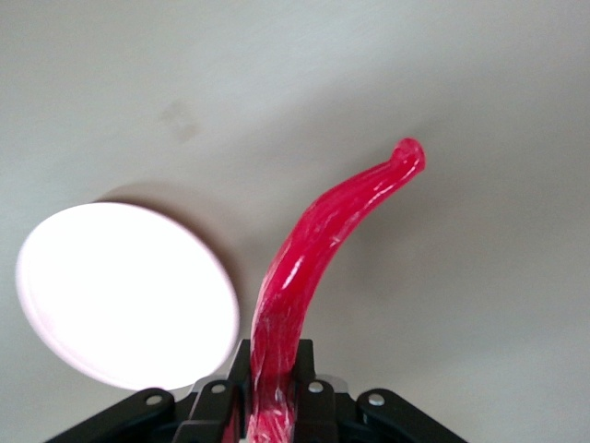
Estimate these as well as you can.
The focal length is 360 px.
> Point <339, 205> closer than point <464, 29>? (yes/no)
Yes
> Find the distance between point <544, 153> and the camera. Round it.
0.27 metres
> Given point <496, 426> and point <96, 63>, return the one farther from the camera.
Point <496, 426>
> Less than 0.2 metres from the camera: is that where point <219, 274> is? (yes/no)
No
> Point <219, 274> and point <210, 268>: distance? Round it.
0.01 metres
> Range to point <210, 268>? Round it.
0.31 metres
